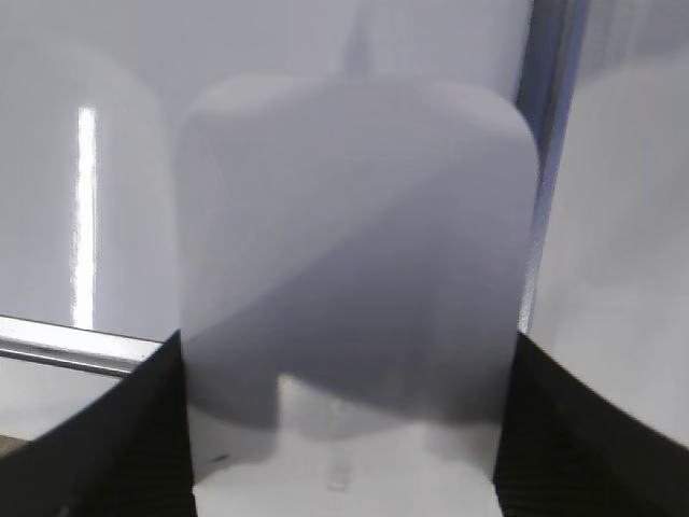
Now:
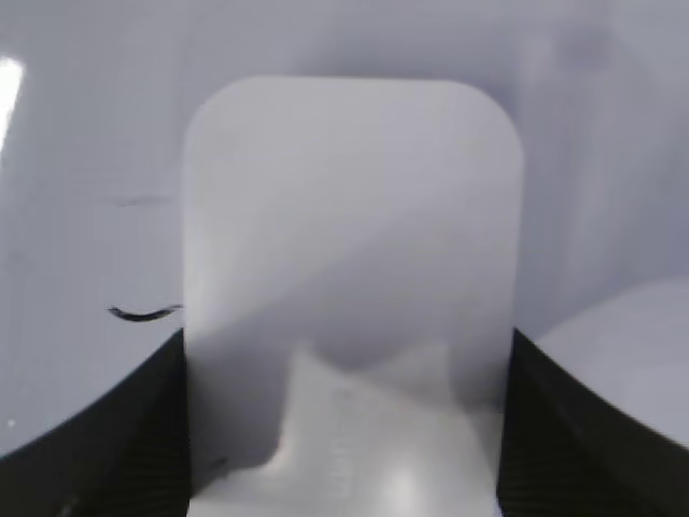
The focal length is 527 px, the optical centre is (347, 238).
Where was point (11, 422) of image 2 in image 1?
out of view
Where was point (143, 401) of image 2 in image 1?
on the gripper
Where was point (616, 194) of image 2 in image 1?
out of view
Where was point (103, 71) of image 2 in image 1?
out of view
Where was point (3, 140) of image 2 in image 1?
out of view
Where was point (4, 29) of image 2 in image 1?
out of view
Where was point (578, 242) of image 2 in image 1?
out of view
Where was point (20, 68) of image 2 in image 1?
out of view
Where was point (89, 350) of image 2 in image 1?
out of view
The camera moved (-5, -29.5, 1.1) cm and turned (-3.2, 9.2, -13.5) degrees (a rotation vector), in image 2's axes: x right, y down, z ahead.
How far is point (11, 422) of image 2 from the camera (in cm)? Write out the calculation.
Match in image 1: out of view, so can't triangulate
Depth by eye ≈ 14.8 cm
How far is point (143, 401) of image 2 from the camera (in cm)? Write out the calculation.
Match in image 1: it moves with the camera, so can't triangulate
Depth by eye ≈ 8.3 cm
